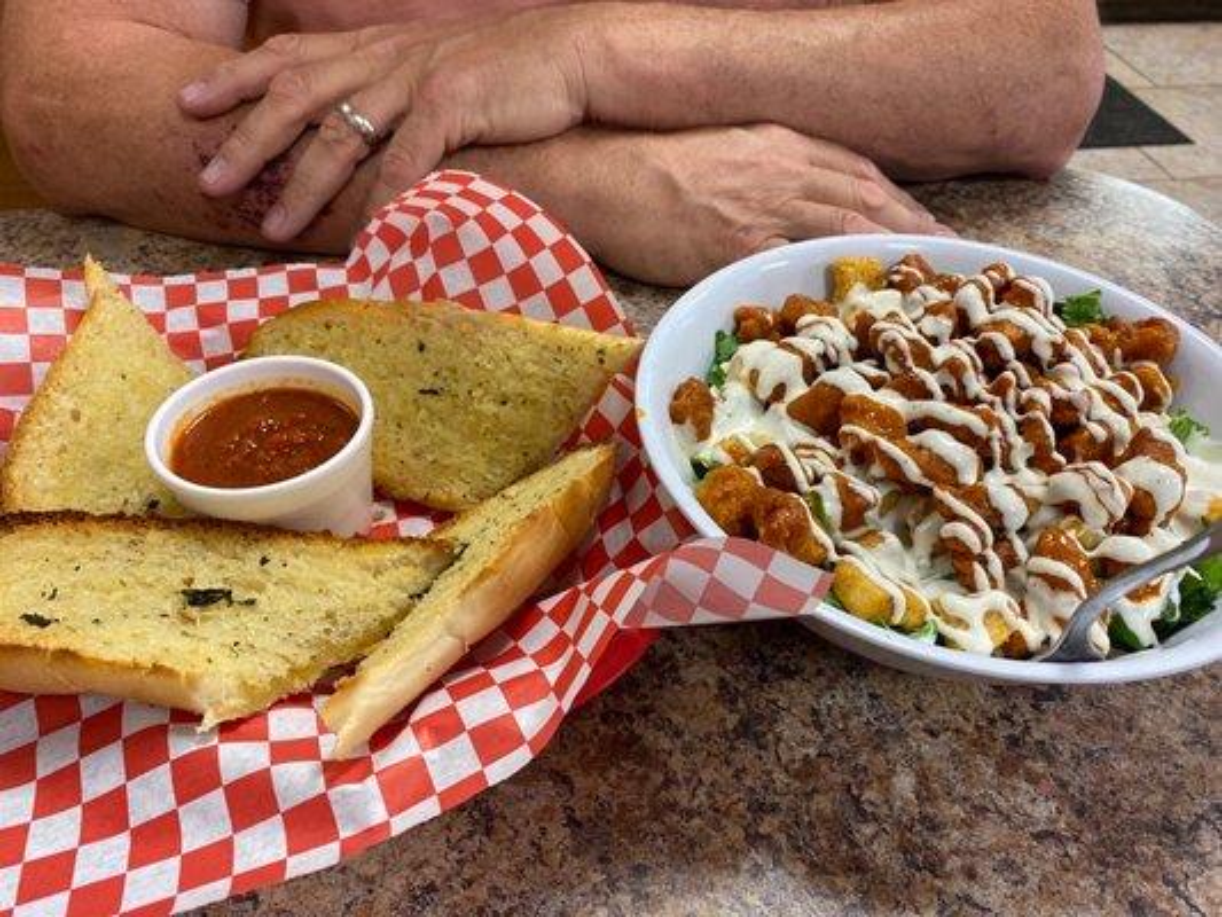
> Depth reading at the marinara dipping sauce seen at (262,436)?
506 mm
> Depth reading at the spot at (1069,484)?
471 mm
> Depth reading at the spot at (973,58)?
636 mm
